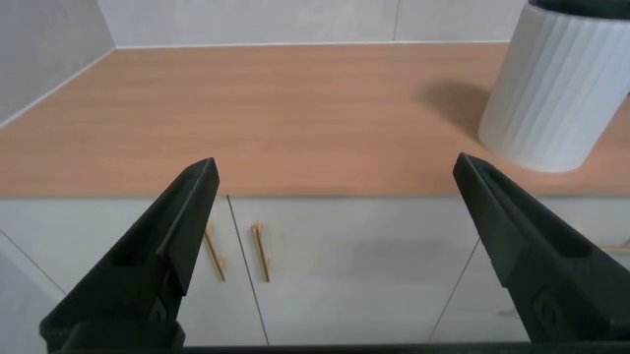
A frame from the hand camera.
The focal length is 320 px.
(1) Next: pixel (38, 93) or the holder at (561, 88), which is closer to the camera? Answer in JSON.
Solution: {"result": "holder at (561, 88)"}
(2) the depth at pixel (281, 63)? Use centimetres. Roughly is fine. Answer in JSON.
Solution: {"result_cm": 79}
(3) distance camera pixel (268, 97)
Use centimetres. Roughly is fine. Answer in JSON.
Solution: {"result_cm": 64}
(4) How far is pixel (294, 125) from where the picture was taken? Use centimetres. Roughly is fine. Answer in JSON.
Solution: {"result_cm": 55}
